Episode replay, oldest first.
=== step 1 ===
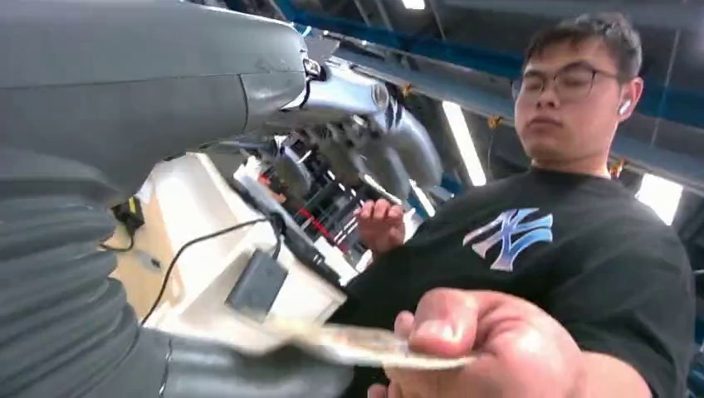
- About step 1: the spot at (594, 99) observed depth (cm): 48.3
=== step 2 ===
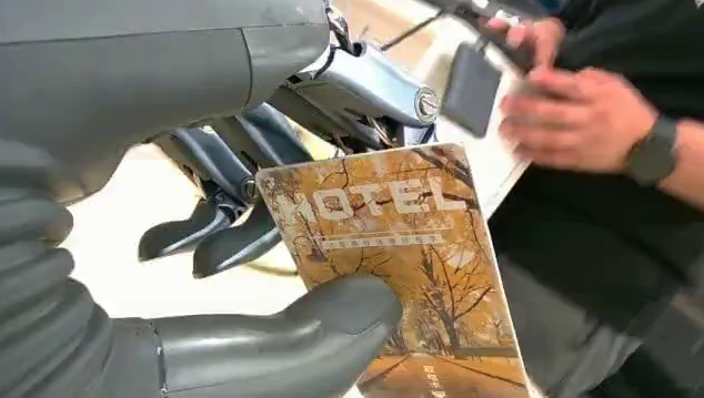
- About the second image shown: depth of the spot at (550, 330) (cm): 58.2
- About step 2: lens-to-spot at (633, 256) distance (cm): 53.0
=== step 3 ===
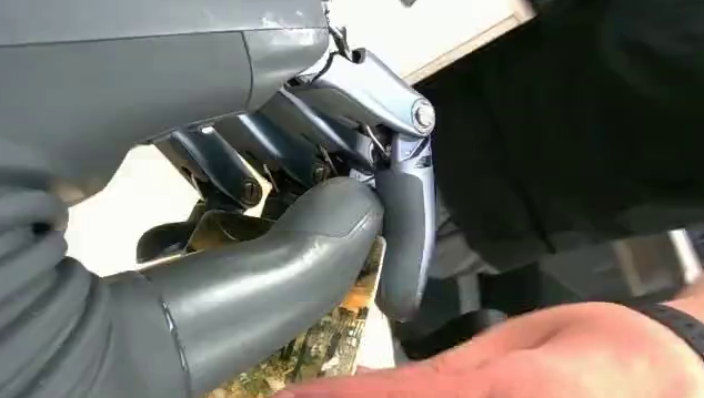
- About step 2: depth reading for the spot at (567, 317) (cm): 57.2
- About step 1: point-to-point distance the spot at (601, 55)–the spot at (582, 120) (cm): 8.5
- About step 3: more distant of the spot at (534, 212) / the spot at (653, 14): spot at (534, 212)
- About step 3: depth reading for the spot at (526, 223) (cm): 54.0
